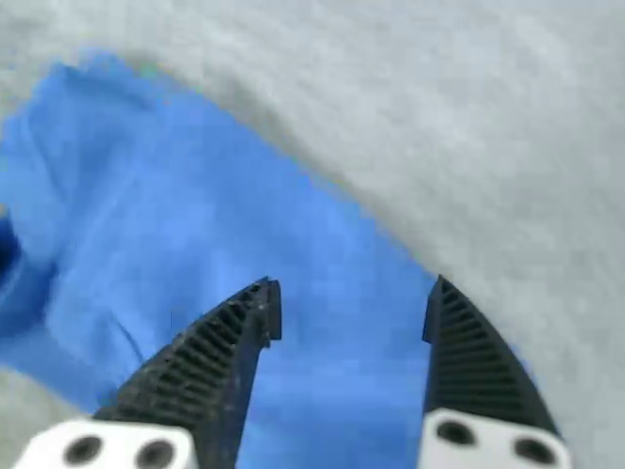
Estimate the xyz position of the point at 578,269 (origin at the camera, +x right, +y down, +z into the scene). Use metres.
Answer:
(0.118, 0.018, 0.193)

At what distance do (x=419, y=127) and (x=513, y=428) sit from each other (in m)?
0.122

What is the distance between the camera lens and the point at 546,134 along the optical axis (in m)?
0.173

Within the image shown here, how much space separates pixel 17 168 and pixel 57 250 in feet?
0.124

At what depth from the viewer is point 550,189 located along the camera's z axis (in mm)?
181

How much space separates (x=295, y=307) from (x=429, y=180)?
81 mm

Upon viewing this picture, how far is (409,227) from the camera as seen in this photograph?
18.8 cm

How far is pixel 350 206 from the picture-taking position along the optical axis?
18.5 centimetres

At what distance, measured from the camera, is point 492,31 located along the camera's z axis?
6.34 inches

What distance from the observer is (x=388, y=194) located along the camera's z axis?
0.183 metres

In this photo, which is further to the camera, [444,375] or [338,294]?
[338,294]

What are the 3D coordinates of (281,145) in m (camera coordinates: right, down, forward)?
(-0.010, -0.033, 0.177)

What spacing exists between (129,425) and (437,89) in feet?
0.490

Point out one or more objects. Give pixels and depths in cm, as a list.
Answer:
- blue shirt [195,226]: 19.1 cm

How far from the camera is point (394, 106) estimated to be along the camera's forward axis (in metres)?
0.171

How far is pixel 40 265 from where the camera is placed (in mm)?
197

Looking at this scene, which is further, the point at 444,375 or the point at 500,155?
the point at 500,155
